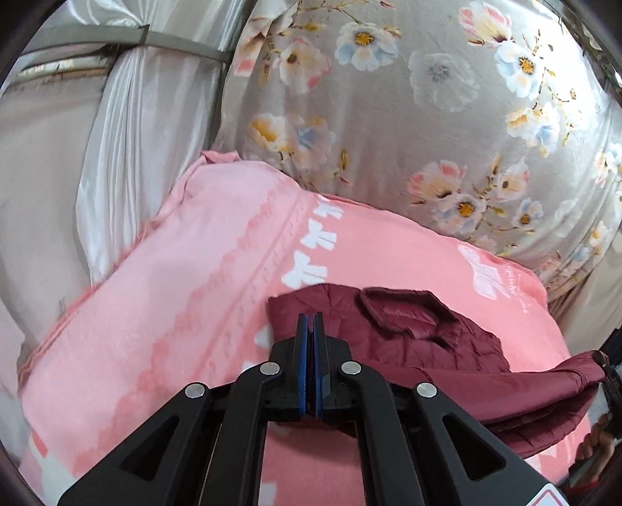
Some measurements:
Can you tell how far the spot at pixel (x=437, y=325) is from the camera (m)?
Around 0.463 m.
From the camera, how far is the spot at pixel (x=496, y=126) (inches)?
Around 19.1 in.
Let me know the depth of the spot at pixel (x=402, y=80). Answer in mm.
Around 484 mm.
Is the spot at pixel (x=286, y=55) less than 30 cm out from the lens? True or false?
False.
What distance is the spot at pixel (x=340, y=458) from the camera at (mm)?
Around 244 mm.
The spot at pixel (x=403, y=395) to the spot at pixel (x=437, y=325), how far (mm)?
Around 475 mm.
